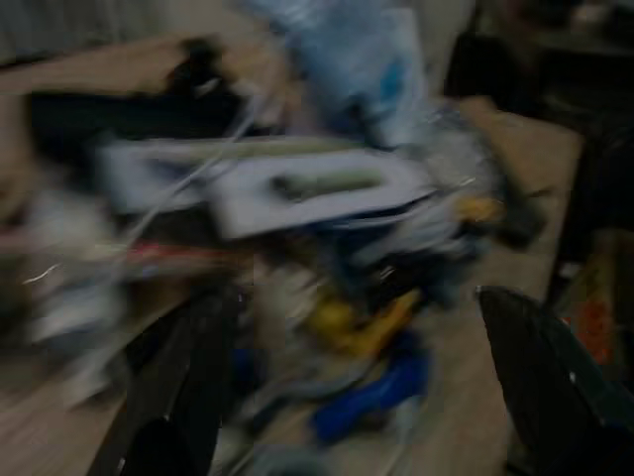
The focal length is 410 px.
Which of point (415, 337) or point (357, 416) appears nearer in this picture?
point (357, 416)

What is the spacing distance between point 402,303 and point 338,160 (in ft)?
0.343

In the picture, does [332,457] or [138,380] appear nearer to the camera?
[138,380]

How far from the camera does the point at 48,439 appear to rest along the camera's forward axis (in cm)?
19.1

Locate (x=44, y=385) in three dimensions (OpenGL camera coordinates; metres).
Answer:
(-0.141, -0.074, -0.209)

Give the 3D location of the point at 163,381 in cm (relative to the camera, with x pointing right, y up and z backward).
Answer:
(-2.6, -2.4, -6.9)

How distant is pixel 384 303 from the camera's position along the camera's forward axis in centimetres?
24.0

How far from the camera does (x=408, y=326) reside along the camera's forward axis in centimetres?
24.7

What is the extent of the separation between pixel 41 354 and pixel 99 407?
47 mm

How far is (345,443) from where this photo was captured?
0.199m

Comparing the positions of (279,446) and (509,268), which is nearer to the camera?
(279,446)

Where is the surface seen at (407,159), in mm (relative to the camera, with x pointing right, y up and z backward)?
(65, 61, -311)

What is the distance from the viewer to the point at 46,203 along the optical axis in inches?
9.31

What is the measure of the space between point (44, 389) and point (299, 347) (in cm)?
13.1

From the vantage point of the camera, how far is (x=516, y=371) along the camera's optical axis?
9.0 cm

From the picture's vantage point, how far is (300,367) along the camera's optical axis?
0.711ft

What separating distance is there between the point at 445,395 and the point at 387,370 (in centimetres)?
3.4

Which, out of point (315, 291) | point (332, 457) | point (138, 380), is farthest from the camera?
point (315, 291)

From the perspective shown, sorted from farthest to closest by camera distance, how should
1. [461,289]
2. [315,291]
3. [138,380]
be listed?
[461,289], [315,291], [138,380]

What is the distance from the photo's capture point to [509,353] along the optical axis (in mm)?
93

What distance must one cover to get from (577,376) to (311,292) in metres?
0.167

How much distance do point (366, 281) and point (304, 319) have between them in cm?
4.3

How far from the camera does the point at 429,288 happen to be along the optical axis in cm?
26.5
